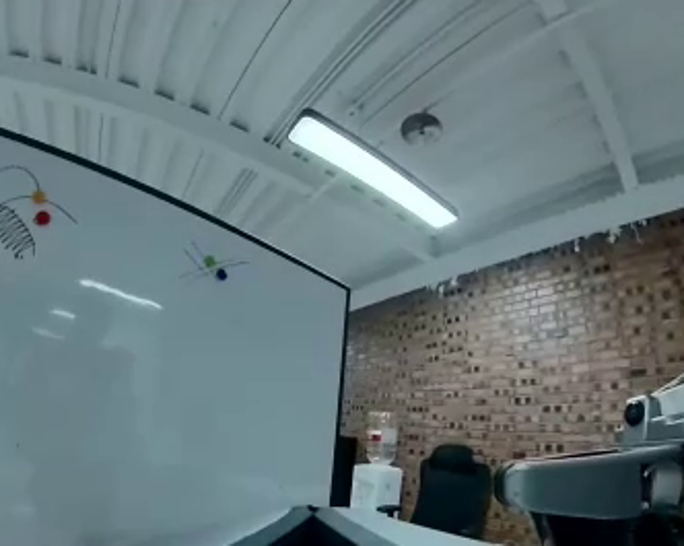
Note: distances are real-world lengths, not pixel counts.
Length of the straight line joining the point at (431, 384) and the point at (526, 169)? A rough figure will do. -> roughly 1.8 m
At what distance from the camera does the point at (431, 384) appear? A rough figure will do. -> roughly 2.4 m
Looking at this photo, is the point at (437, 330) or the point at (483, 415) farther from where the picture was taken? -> the point at (437, 330)
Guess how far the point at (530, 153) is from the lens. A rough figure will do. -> roughly 2.0 m
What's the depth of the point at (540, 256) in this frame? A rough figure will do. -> roughly 2.2 m
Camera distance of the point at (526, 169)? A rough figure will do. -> roughly 2.1 m
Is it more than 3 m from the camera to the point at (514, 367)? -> no
